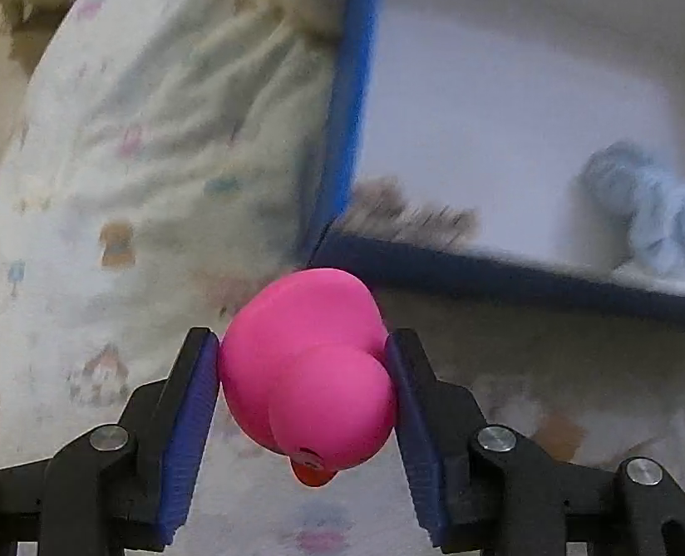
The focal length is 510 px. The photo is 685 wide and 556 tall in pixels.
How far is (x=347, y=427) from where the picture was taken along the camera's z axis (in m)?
0.100

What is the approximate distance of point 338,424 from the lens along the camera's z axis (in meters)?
0.100

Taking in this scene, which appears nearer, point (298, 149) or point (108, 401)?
point (108, 401)

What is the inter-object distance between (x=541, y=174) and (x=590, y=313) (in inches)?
3.59

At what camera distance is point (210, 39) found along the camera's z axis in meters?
0.308

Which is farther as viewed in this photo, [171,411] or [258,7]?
[258,7]

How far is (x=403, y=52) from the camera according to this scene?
30.1cm

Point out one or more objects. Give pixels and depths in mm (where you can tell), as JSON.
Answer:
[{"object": "patterned bedspread", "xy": [141, 157], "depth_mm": 271}, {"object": "blue-edged box", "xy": [557, 282]}]

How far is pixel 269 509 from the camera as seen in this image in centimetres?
21.4

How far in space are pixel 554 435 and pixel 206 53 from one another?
31.3cm

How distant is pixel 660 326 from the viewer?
0.294 m

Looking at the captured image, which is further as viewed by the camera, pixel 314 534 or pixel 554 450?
pixel 554 450

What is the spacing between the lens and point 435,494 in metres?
0.078

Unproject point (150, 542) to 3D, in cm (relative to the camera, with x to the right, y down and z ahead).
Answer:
(-2.9, 4.3, 6.9)

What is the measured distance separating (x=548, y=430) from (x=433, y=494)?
206mm

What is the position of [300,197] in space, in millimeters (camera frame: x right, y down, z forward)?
(-23, -44, 277)

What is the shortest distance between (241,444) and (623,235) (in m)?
0.262

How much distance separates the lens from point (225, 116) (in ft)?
0.958
